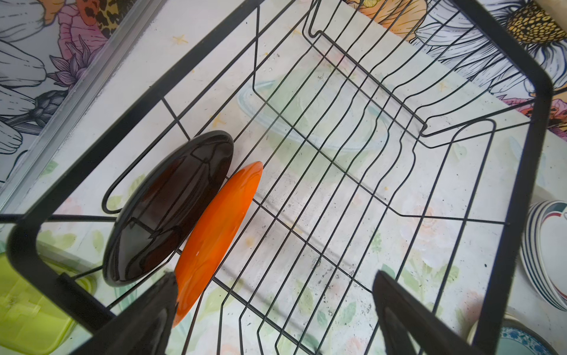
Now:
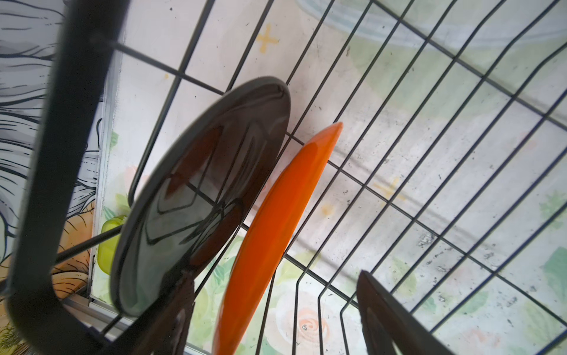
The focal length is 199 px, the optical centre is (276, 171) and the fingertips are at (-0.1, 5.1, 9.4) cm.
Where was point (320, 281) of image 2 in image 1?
[242, 301]
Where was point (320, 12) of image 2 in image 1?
[252, 114]
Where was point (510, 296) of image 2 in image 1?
[367, 303]
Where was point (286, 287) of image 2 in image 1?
[208, 322]
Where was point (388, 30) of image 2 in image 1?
[287, 131]
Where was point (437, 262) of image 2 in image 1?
[323, 280]
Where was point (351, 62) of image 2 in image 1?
[269, 143]
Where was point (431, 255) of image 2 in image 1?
[319, 274]
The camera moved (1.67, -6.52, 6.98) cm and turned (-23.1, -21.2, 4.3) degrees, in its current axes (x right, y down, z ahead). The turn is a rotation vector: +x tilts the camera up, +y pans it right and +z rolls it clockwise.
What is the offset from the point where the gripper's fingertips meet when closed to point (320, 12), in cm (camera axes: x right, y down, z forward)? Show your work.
In image 1: (252, 114)
Lens distortion: small
Corrected for the turn = (252, 114) rotated by (23.1, 21.2, -4.3) degrees = (322, 5)
Shift in y = 5 - 12 = -7 px, too small to triangulate
Depth ≈ 18.0 cm
Right of the camera ≈ 4.0 cm
Down from the camera ≈ -13.4 cm
Offset = (right, down, depth) - fingertips = (4.0, -13.4, 18.0) - (-0.1, 5.1, 9.4) = (4.1, -18.5, 8.6) cm
Would closing now pinch that exact spot? no
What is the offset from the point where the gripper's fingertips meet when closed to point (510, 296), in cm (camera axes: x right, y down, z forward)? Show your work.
In image 1: (367, 303)
Lens distortion: small
Corrected for the turn = (367, 303) rotated by (23.1, 21.2, -4.3) degrees = (459, 217)
Shift in y = 217 - 296 = -79 px
Pixels from centre = 217 - 171 = 46 px
Depth = (focal length · move down - pixels from centre · move ahead) / shift = (199 · (-6.52) - 46 · 6.98) / (-79) = (-1297.48 - 321.08) / (-79) = -1618.56 / (-79) = 20.5 cm
Right of the camera ≈ 24.1 cm
Down from the camera ≈ 12.0 cm
Offset = (right, down, depth) - fingertips = (24.1, 12.0, 20.5) - (-0.1, 5.1, 9.4) = (24.2, 6.9, 11.1) cm
Would closing now pinch that exact spot? no
